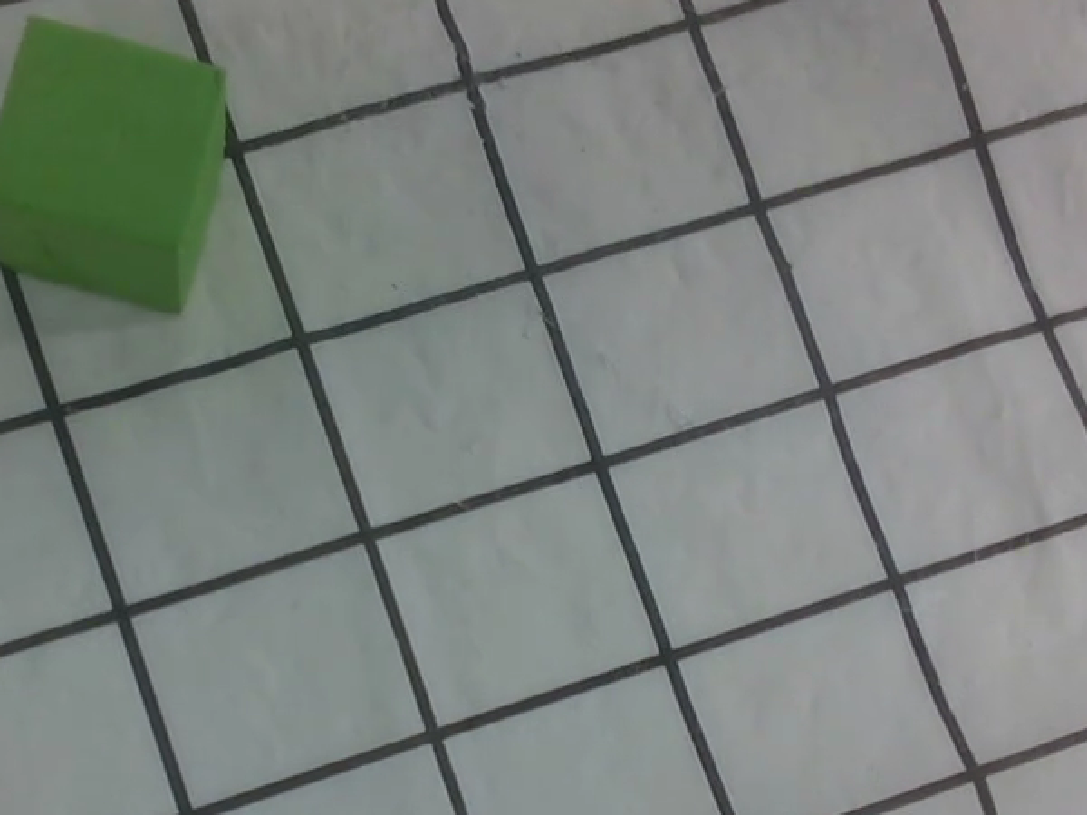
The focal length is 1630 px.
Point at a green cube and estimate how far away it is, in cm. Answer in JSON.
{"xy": [109, 140], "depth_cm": 28.0}
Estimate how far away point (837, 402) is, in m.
0.33
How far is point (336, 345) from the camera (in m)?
0.32
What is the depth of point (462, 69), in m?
0.33
